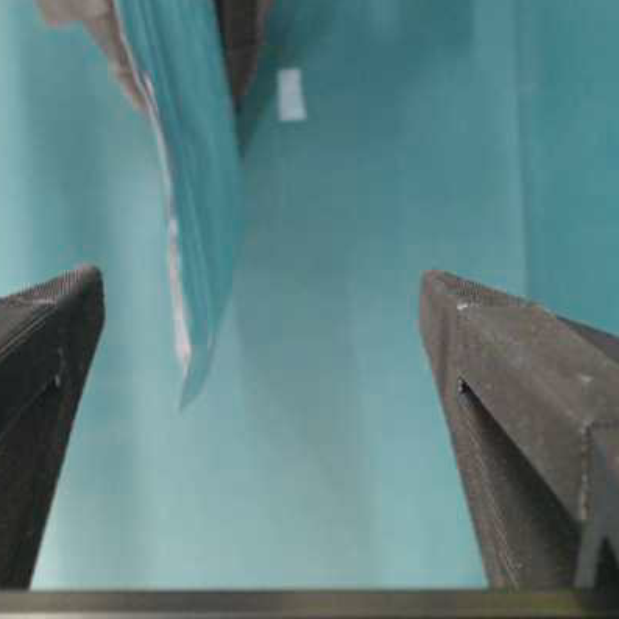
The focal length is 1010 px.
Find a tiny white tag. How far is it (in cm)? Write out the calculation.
Position in the image: (290, 77)
Edge pixels: (288, 68), (293, 120)
Apparent span = √((293 − 288)² + (120 − 68)²) = 52 px
Physical span ≈ 1.8 cm
Distance = focal length × physical span ÷ apparent span = 1010 × 1.8 ÷ 52 = 35.0 cm
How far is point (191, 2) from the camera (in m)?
0.23
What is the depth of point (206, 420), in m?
0.38
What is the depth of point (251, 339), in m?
0.38
